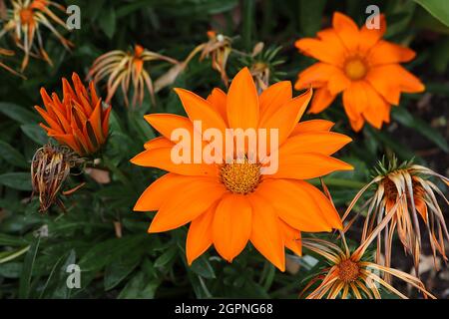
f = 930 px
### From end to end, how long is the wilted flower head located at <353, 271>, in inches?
approximately 2.1 inches

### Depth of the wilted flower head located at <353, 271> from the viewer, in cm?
approximately 35.9 centimetres

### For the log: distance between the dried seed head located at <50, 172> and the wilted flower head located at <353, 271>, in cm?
approximately 12.3 centimetres

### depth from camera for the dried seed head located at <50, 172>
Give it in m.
approximately 0.357 metres

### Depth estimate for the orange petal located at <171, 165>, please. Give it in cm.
approximately 35.3 centimetres

